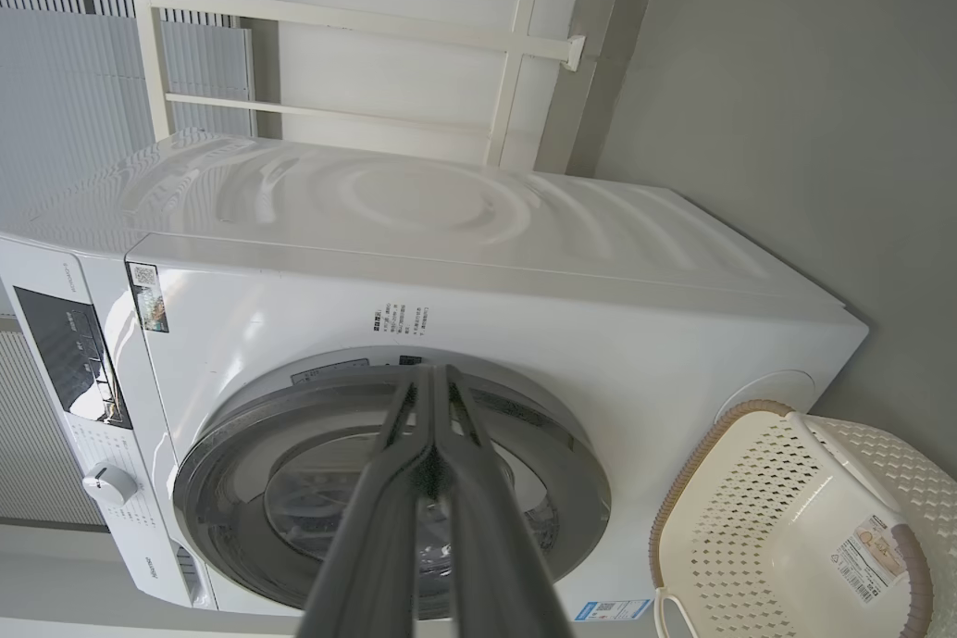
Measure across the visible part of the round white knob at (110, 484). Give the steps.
True size ≈ 5.6 cm
Edges: (93, 468), (127, 501)
Size in pixels = √((127 − 93)² + (501 − 468)²) = 47 px
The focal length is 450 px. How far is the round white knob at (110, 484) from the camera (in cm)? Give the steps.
Depth = focal length × true size ÷ size in pixels = 450 × 5.6 ÷ 47 = 53.6 cm
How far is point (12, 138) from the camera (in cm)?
114.8
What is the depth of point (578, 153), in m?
1.065
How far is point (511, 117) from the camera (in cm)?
118.9
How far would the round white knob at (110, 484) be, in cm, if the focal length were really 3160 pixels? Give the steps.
Depth = focal length × true size ÷ size in pixels = 3160 × 5.6 ÷ 47 = 376.5 cm
